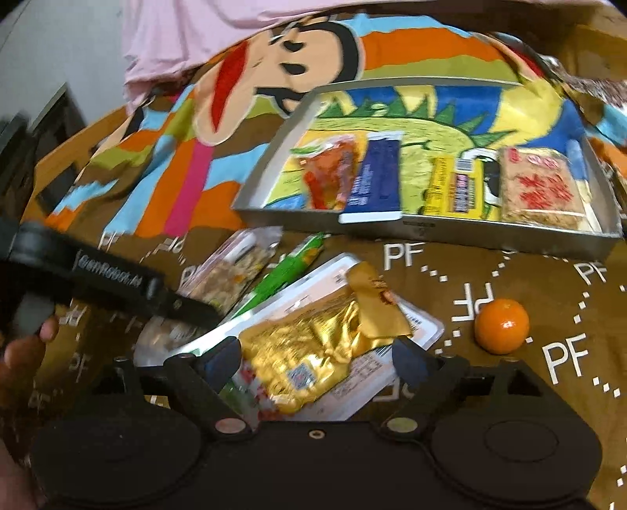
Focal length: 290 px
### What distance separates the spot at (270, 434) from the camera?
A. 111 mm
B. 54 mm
B

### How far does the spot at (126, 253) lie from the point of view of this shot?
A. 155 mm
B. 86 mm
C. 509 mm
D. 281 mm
D

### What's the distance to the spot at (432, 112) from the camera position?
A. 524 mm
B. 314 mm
B

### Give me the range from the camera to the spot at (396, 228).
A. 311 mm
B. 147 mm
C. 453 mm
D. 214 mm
D

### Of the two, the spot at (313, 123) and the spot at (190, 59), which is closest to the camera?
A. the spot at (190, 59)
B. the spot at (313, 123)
B

